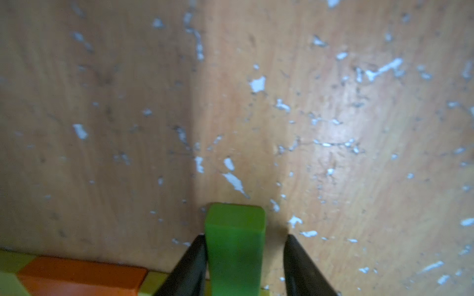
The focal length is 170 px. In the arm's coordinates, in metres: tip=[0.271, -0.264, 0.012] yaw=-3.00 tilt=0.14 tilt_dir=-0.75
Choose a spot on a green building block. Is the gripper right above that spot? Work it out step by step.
Green building block: at (235, 246)
Going straight down, the gripper lands at: (242, 243)
Offset right in the picture ≈ -0.003 m
Offset up in the picture ≈ 0.009 m
Picture right, in the arm's axes = (cos(yaw), sin(yaw)) = (cos(-3.00), sin(-3.00)) = (-0.990, -0.141)
Picture up, in the arm's axes = (-sin(yaw), cos(yaw)) = (0.141, -0.990)
Move = offset right × picture right + offset up × picture up = -0.003 × (-0.990, -0.141) + 0.009 × (0.141, -0.990) = (0.004, -0.008) m
New position = tip + move = (0.271, -0.264) + (0.004, -0.008) = (0.275, -0.272) m
Distance to move = √(0.004² + (-0.008)²) = 0.009 m
Lined up (within 0.02 m)? 0.009 < 0.02, so yes
